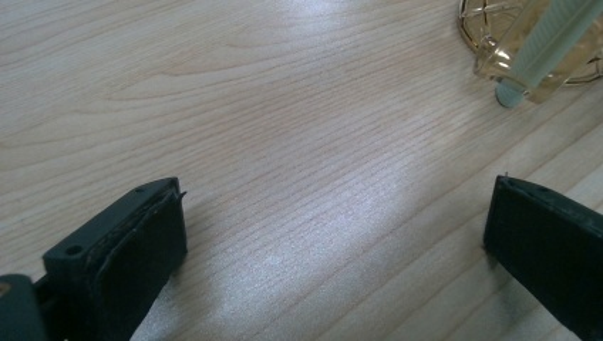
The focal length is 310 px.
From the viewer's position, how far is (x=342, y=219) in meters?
0.107

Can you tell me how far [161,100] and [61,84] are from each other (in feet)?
0.148

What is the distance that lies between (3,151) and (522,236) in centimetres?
17.4

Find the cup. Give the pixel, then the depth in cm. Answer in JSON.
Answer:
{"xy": [498, 68], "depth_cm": 12.4}

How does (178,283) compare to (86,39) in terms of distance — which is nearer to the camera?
(178,283)

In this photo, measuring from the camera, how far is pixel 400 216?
0.108 m

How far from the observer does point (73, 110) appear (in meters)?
0.126

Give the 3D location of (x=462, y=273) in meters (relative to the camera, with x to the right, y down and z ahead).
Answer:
(0.052, 0.033, 0.099)

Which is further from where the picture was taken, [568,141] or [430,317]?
[568,141]

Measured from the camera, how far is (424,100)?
0.130 m

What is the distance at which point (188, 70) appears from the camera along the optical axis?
13.6cm

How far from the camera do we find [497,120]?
125 millimetres

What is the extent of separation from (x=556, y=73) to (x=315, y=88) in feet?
0.305

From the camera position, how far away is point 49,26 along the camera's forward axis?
0.147 metres

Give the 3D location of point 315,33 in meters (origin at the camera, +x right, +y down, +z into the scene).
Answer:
(0.006, -0.065, 0.146)

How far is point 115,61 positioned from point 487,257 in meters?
0.168

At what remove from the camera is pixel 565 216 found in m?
0.065

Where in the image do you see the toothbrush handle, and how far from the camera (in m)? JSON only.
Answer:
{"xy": [548, 46], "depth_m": 0.106}
